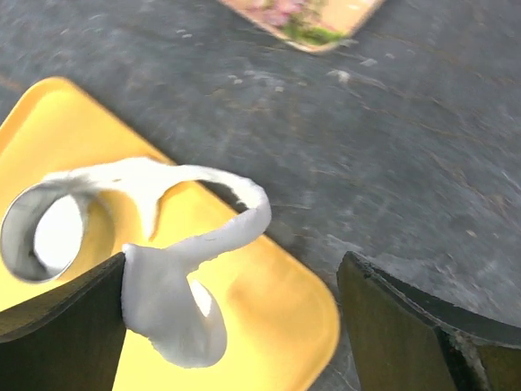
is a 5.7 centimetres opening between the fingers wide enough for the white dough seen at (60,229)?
yes
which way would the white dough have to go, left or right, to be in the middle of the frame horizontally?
right
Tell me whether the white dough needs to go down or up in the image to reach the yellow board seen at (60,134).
up
